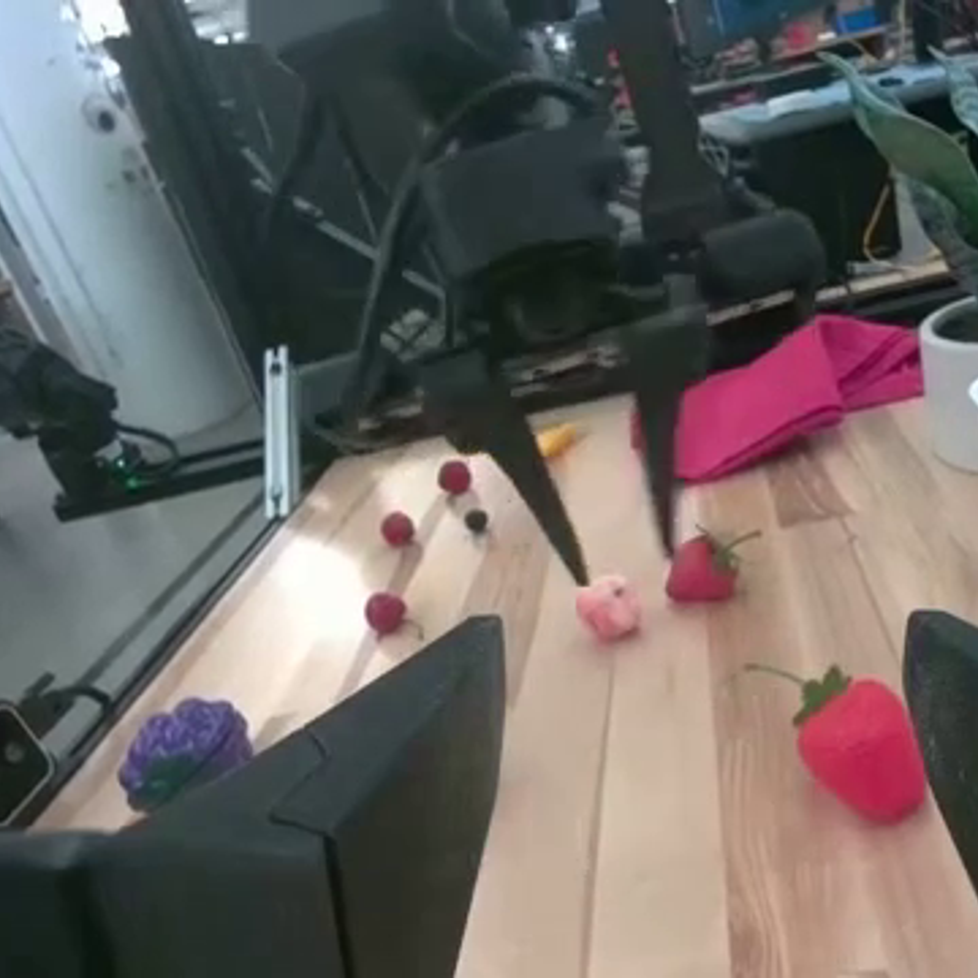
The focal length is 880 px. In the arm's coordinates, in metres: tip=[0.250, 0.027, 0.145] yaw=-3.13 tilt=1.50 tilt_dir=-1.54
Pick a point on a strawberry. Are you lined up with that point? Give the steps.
Strawberry: at (707, 560)
Where the gripper would land if lowered straight down: below the picture
Error right in the picture ≈ -0.001 m
Error up in the picture ≈ 0.284 m
Picture right, in the arm's axes = (cos(yaw), sin(yaw)) = (cos(-3.13), sin(-3.13)) = (-1.000, -0.012)
Picture up, in the arm's axes = (-sin(yaw), cos(yaw)) = (0.012, -1.000)
Move = error right × picture right + error up × picture up = -0.001 × (-1.000, -0.012) + 0.284 × (0.012, -1.000) = (0.004, -0.284) m
New position = tip + move = (0.250, 0.027) + (0.004, -0.284) = (0.254, -0.257) m
Length of the move = √(0.004² + (-0.284)²) = 0.284 m
Lined up (within 0.02 m)? 0.284 ≥ 0.02, so no
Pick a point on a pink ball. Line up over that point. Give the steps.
Pink ball: at (609, 609)
Where the gripper would land if lowered straight down: below the picture
Error right in the picture ≈ -0.050 m
Error up in the picture ≈ 0.263 m
Picture right, in the arm's axes = (cos(yaw), sin(yaw)) = (cos(-3.13), sin(-3.13)) = (-1.000, -0.012)
Picture up, in the arm's axes = (-sin(yaw), cos(yaw)) = (0.012, -1.000)
Move = error right × picture right + error up × picture up = -0.050 × (-1.000, -0.012) + 0.263 × (0.012, -1.000) = (0.053, -0.262) m
New position = tip + move = (0.250, 0.027) + (0.053, -0.262) = (0.303, -0.235) m
Length of the move = √(0.053² + (-0.262)²) = 0.267 m
Already lined up (within 0.02 m)? 0.267 ≥ 0.02, so no
